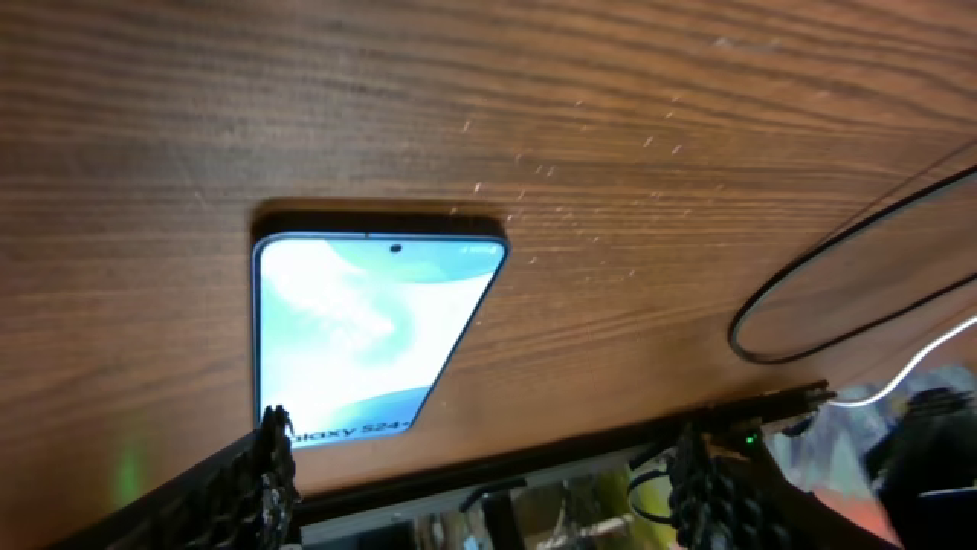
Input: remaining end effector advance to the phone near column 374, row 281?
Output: Approx. 6.8 centimeters.
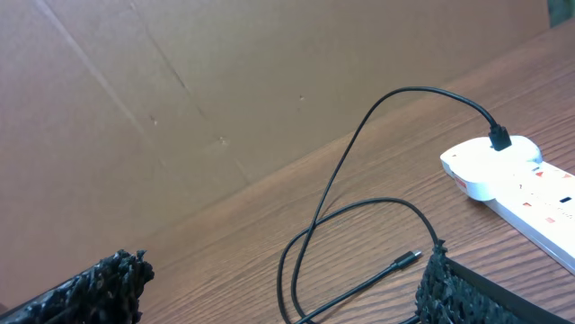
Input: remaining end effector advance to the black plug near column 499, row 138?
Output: Approx. 18.3 centimeters.
